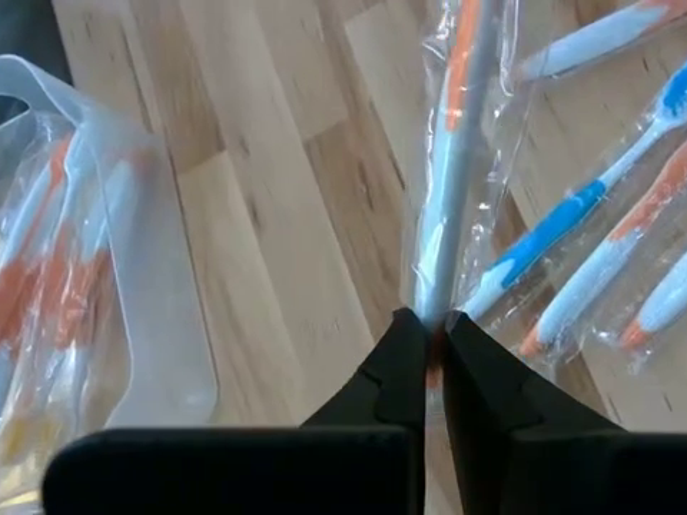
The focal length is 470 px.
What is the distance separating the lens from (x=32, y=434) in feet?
0.796

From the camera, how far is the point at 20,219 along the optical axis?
26.0cm

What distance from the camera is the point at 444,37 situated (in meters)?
0.226

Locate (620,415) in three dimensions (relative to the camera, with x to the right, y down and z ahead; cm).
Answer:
(11.6, 6.6, 18.1)

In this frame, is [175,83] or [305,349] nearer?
[305,349]

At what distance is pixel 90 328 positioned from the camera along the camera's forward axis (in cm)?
26.7

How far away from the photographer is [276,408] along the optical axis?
0.245 m

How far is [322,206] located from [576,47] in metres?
0.141

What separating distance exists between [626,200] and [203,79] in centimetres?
23.8

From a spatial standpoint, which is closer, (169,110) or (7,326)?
(7,326)

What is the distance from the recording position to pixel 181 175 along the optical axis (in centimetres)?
28.4

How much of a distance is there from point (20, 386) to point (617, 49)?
0.322 metres

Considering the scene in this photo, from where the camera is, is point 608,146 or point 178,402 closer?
point 608,146

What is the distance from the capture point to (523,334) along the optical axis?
0.656ft

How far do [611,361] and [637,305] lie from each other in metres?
0.026

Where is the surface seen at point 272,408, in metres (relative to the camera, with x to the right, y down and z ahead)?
(-0.036, 0.079, 0.246)

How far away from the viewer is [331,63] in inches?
9.85

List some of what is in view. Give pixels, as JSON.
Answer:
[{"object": "orange-and-white toothbrush", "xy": [452, 170]}]
